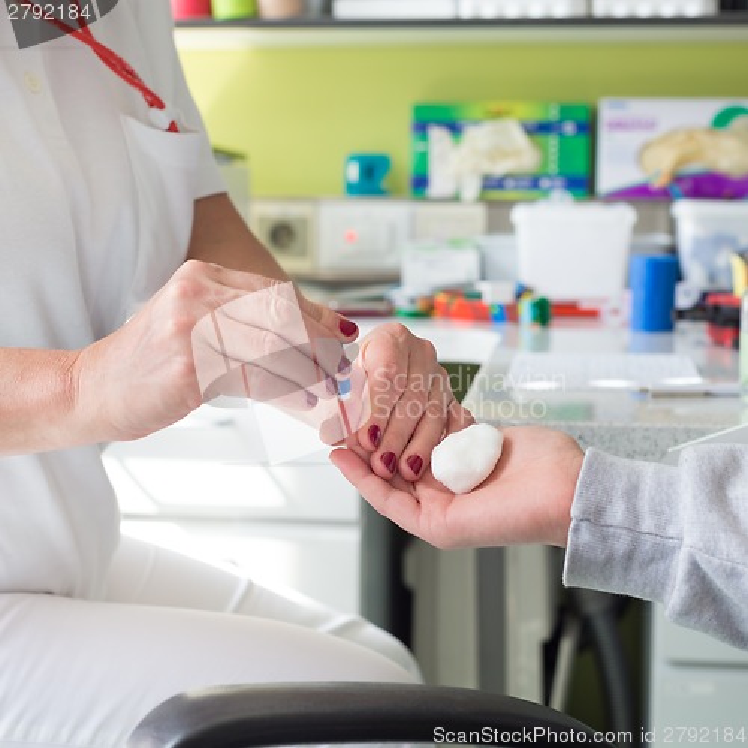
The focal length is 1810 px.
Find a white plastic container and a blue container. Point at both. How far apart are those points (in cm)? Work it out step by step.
White plastic container: at (573, 249), depth ≈ 202.4 cm
Blue container: at (653, 292), depth ≈ 178.9 cm
Gap across the image ≈ 7.9 cm
Depth gap = 202.4 − 178.9 = 23.5 cm
Total distance = √(gap across the image² + depth gap²) = √(7.9² + 23.5²) = 24.8 cm
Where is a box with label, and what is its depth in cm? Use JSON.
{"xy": [500, 150], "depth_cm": 226.5}
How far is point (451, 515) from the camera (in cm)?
113.9
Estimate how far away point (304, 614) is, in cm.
133.6
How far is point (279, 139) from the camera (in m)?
2.371
